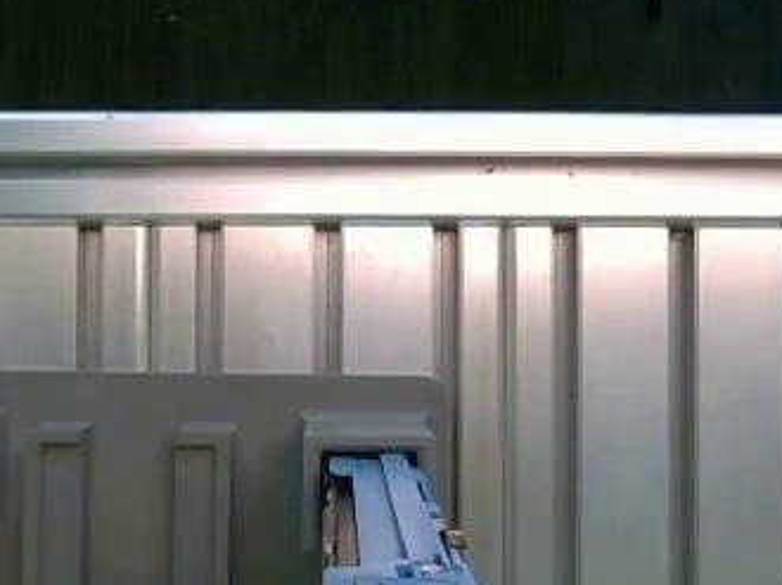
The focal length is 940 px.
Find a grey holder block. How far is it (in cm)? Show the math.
Position in the image: (202, 444)
Edge pixels: (173, 519), (230, 520)
Size in pixels = sqrt((230 - 173)^2 + (520 - 519)^2) = 57 px
True size: about 1.8 cm
Distance from the camera = focal length * true size / size in pixels = 940 * 1.8 / 57 = 29.7 cm
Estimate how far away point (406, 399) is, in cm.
30.6
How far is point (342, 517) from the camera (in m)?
0.209
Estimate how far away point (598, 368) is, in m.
0.313
